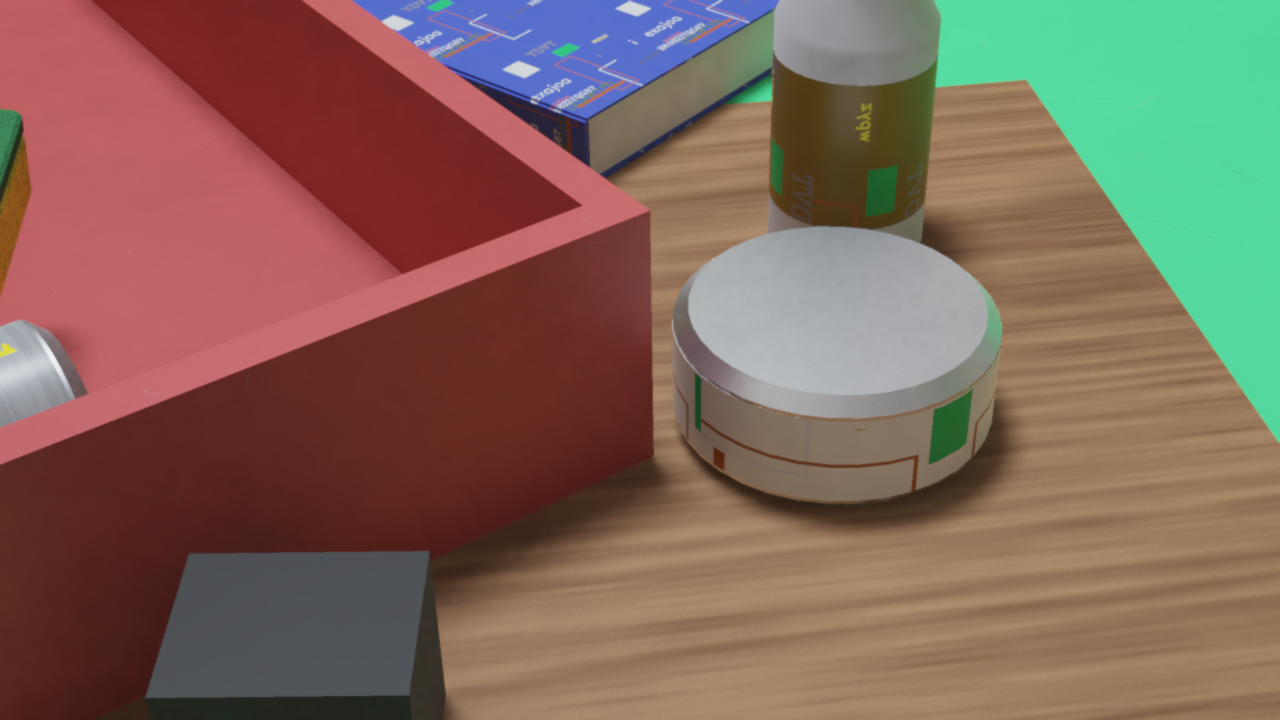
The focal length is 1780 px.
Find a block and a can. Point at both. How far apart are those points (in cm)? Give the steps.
Block: at (301, 639), depth ≈ 35.4 cm
Can: at (835, 365), depth ≈ 44.0 cm
Gap across the image ≈ 12.7 cm
Depth gap = 44.0 - 35.4 = 8.6 cm
Straight-line distance = sqrt(gap across the image^2 + depth gap^2) = sqrt(12.7^2 + 8.6^2) = 15.3 cm
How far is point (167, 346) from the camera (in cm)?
50.6
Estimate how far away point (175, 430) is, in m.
0.37
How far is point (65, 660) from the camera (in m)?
0.38
